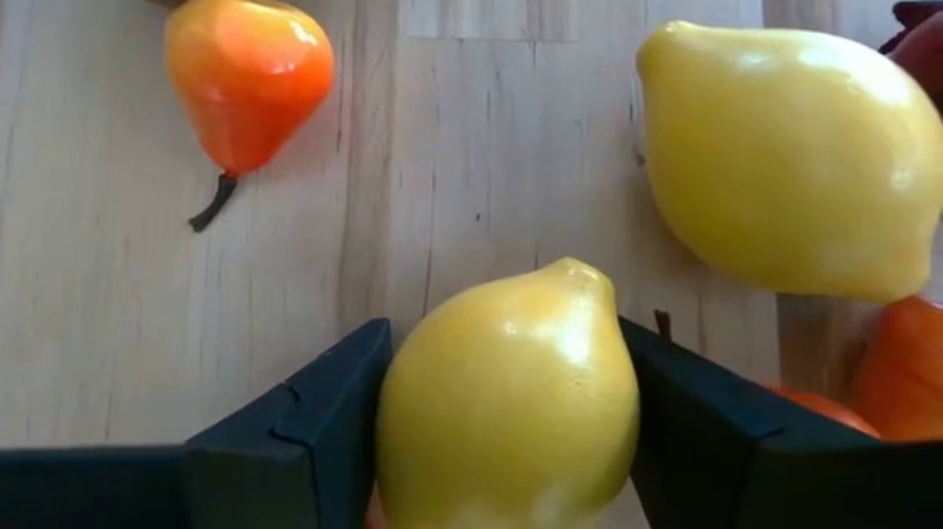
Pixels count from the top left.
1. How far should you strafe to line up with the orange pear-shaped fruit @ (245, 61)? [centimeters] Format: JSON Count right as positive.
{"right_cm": -4.7}
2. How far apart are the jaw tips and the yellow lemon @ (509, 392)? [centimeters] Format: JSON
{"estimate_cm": 4.2}
